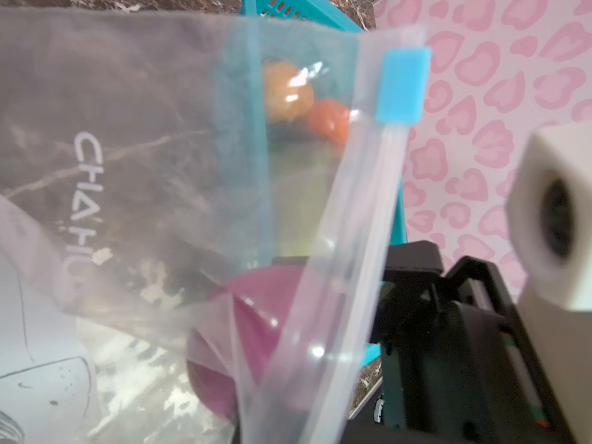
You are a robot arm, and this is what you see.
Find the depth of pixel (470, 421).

10.0 cm, roughly.

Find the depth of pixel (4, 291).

16.9 cm, roughly.

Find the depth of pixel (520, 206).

8.3 cm, roughly.

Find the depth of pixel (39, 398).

17.9 cm, roughly.

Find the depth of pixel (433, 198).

73.1 cm, roughly.

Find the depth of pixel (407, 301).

15.0 cm, roughly.

